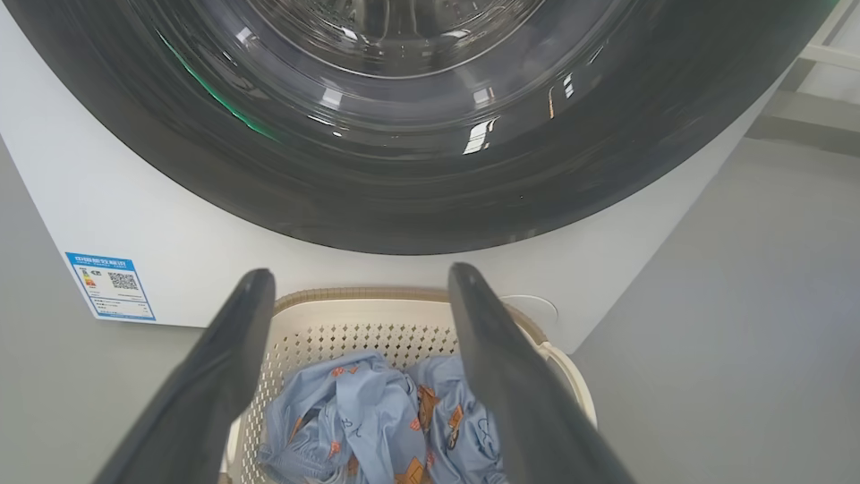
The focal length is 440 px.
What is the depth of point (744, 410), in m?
0.51
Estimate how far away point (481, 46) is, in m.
0.32
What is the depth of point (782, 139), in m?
1.06
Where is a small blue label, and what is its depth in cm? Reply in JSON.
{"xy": [106, 273], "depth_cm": 44.1}
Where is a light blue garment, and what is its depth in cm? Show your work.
Position in the image: (344, 407)
Edges: (286, 385), (407, 478)
Span in pixels = √((407 - 286)² + (478 - 385)²) = 153 px
Actual span ≈ 13.6 cm
Distance from the camera = focal length · actual span / span in pixels = 440 · 13.6 / 153 = 39.1 cm
